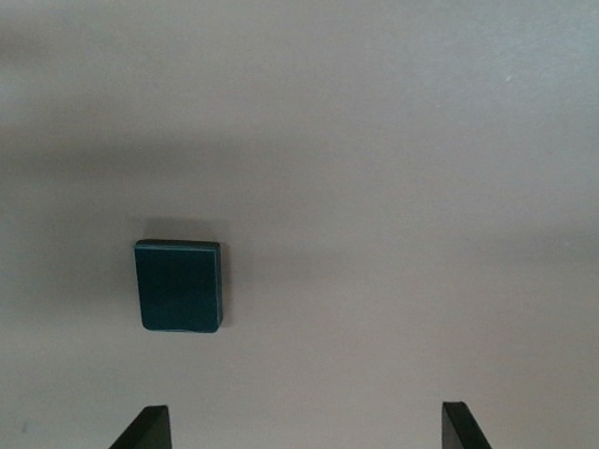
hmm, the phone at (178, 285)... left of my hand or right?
left

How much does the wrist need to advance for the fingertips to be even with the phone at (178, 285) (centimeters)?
24.0

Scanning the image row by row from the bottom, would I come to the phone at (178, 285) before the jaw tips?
no

